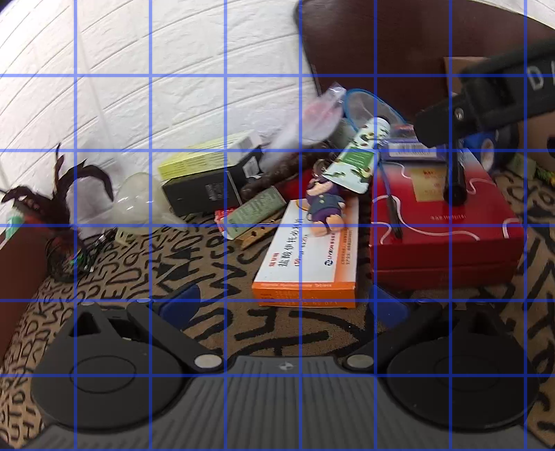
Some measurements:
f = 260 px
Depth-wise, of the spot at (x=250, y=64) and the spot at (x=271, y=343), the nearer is the spot at (x=271, y=343).
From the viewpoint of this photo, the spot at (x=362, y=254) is 181 millimeters away.
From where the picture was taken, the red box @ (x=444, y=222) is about 132 millimeters away.
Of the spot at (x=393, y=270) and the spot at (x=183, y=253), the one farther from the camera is the spot at (x=183, y=253).
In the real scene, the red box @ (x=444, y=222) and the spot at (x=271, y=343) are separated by 125 millimeters, point to point.
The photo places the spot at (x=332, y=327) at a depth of 141 millimeters.
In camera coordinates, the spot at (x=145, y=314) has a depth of 79 millimeters.
